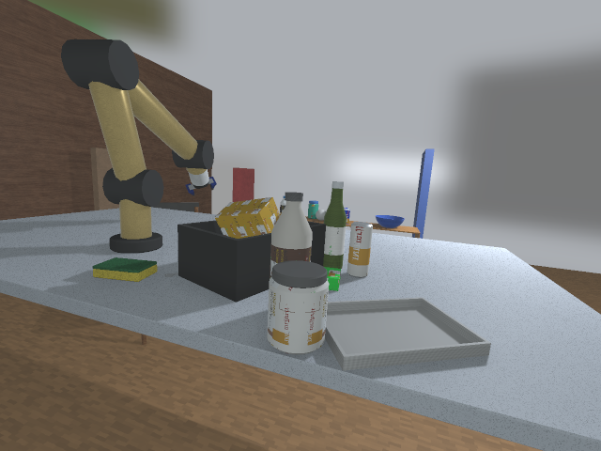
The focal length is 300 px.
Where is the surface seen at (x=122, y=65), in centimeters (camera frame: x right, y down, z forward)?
(-41.9, -37.7, 69.7)

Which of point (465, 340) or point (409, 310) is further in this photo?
point (409, 310)

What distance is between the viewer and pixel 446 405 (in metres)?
0.343

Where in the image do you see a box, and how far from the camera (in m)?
[248, 218], 0.644 m

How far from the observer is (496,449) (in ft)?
4.159

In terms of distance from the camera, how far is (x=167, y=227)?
3.918 feet

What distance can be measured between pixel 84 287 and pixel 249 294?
1.074 ft

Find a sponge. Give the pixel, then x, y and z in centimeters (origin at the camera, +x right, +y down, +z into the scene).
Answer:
(125, 269), at (-37.2, 9.3, 62.9)

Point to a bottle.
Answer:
(334,228)

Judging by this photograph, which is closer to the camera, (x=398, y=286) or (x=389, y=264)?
(x=398, y=286)

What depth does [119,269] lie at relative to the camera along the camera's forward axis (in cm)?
62.9

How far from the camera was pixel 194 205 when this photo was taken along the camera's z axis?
2.227 meters

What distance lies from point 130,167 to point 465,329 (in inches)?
33.54

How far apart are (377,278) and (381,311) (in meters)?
0.193

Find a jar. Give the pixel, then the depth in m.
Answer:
[297, 306], 0.392 m

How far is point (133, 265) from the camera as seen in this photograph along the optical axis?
2.150ft

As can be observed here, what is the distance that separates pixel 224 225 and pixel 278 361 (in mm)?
362

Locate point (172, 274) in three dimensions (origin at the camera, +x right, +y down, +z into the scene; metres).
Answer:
(-0.292, 0.112, 0.675)

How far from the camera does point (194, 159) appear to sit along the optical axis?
42.04 inches

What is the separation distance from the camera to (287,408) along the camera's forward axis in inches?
56.09

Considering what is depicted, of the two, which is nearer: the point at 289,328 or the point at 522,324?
the point at 289,328
